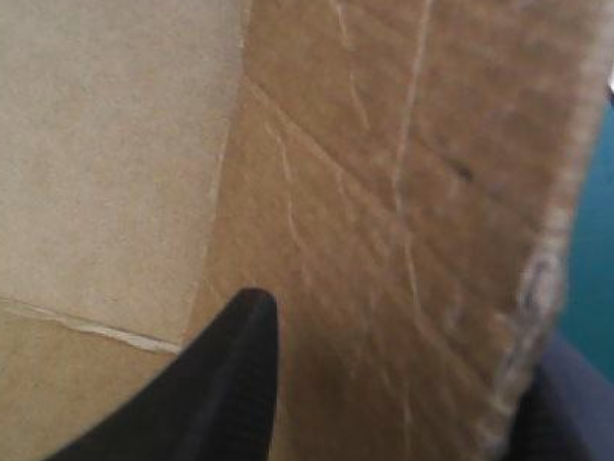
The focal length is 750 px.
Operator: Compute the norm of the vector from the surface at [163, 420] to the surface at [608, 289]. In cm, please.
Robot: 19.3
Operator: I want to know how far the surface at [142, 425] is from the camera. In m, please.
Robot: 0.084
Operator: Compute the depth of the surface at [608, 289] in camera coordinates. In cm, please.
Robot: 24.1
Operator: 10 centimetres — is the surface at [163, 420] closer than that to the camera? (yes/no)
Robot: yes
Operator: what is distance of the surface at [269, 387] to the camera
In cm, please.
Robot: 11.8
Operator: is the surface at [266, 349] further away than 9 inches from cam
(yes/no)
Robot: no
